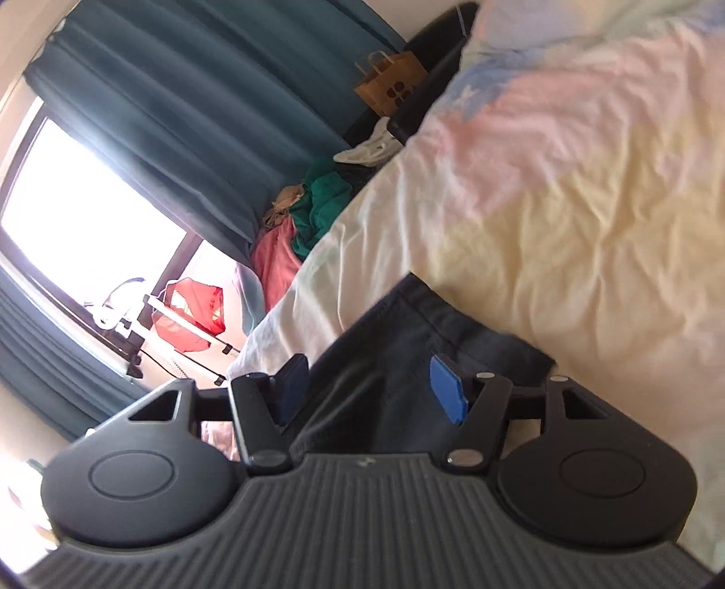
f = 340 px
what is distance of the spot at (x=525, y=52) to the camera

49.2 cm

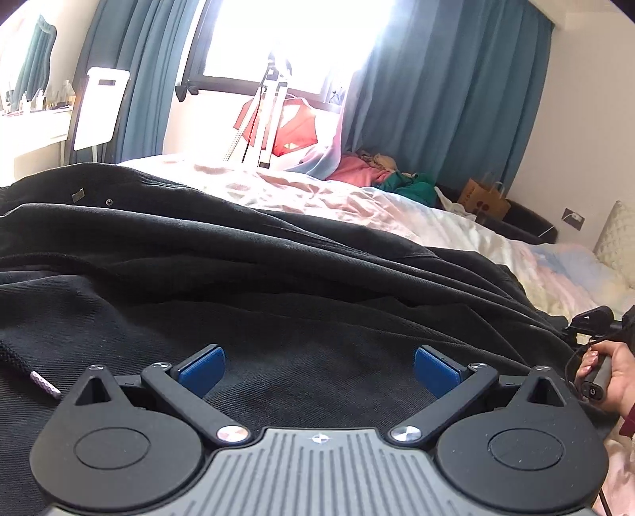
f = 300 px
what is distance of the spot at (x=246, y=48) to the camera

149.0 cm

